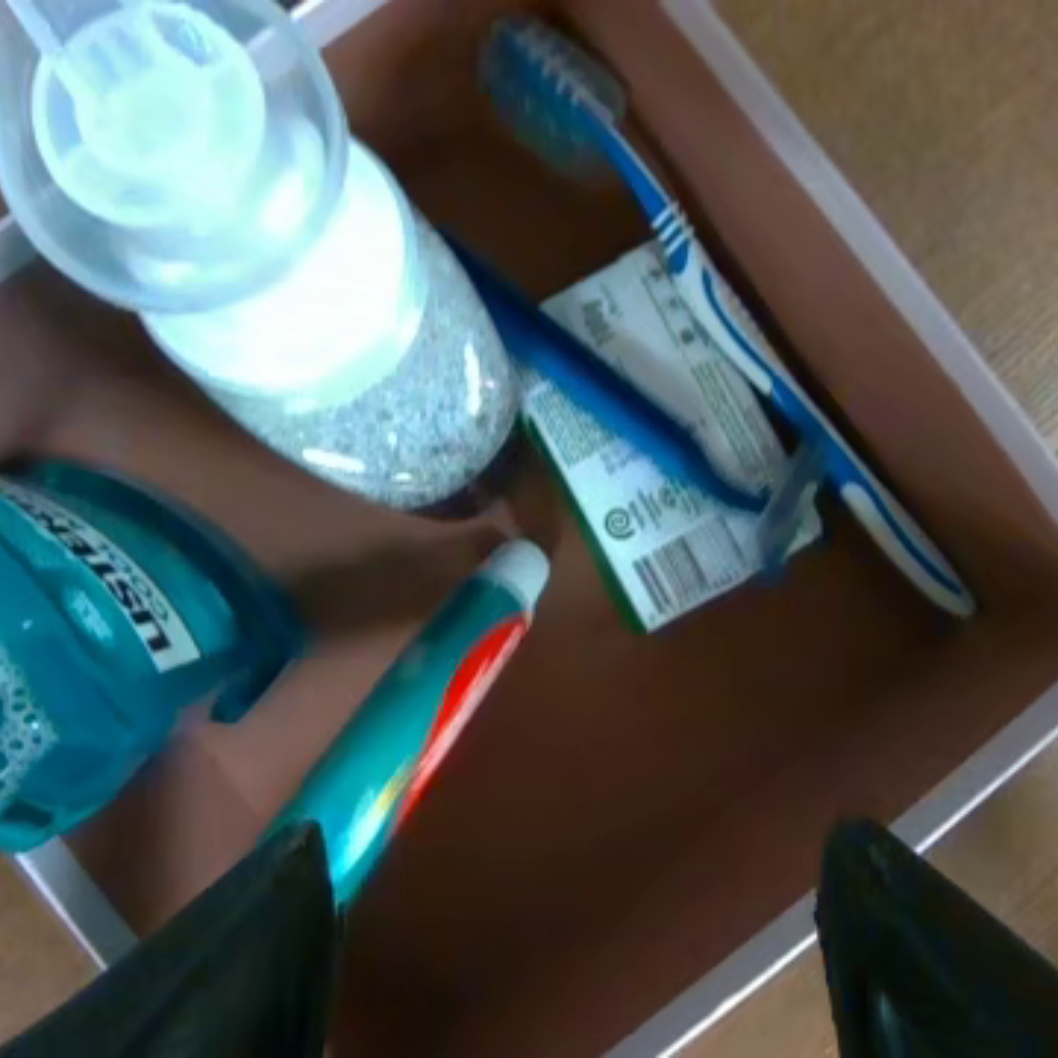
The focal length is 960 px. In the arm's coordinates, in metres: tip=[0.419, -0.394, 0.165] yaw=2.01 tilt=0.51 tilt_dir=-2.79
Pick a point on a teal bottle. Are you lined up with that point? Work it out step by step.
Teal bottle: at (92, 615)
Spot straight below the gripper: (553, 685)
Error right in the image ≈ -0.073 m
Error up in the image ≈ 0.022 m
Image right, in the arm's axes = (cos(yaw), sin(yaw)) = (cos(2.01), sin(2.01)) = (-0.425, 0.905)
Image up, in the arm's axes = (-sin(yaw), cos(yaw)) = (-0.905, -0.425)
Move = error right × image right + error up × image up = -0.073 × (-0.425, 0.905) + 0.022 × (-0.905, -0.425) = (0.011, -0.075) m
Goal = tip + move = (0.419, -0.394) + (0.011, -0.075) = (0.430, -0.469) m
Distance to move = √(0.011² + (-0.075)²) = 0.076 m
Lined up (within 0.02 m)? 0.076 ≥ 0.02, so no
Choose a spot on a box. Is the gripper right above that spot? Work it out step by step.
Box: at (580, 909)
Spot straight below the gripper: (553, 685)
Error right in the image ≈ 0.008 m
Error up in the image ≈ -0.059 m
Image right, in the arm's axes = (cos(yaw), sin(yaw)) = (cos(2.01), sin(2.01)) = (-0.425, 0.905)
Image up, in the arm's axes = (-sin(yaw), cos(yaw)) = (-0.905, -0.425)
Move = error right × image right + error up × image up = 0.008 × (-0.425, 0.905) + (-0.059) × (-0.905, -0.425) = (0.050, 0.032) m
Goal = tip + move = (0.419, -0.394) + (0.050, 0.032) = (0.469, -0.362) m
Distance to move = √(0.050² + 0.032²) = 0.059 m
Lined up (within 0.02 m)? 0.059 ≥ 0.02, so no
